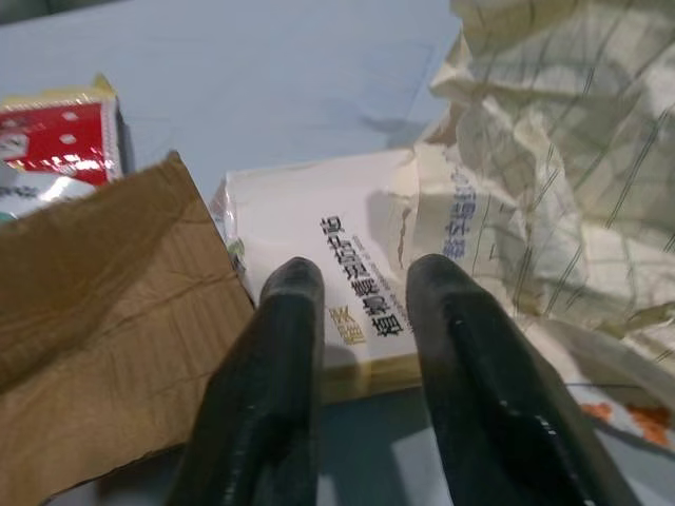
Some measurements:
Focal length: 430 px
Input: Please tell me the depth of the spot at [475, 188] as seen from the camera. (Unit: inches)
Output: That's 5.2 inches.
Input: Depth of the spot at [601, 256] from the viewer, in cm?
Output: Close to 10.7 centimetres.
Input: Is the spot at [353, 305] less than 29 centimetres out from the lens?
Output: Yes.
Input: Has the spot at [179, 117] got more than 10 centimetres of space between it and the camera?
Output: Yes.
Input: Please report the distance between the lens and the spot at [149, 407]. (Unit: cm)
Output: That's 10.8 centimetres.
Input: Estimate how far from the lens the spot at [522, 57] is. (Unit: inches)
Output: Somewhere near 4.8 inches.
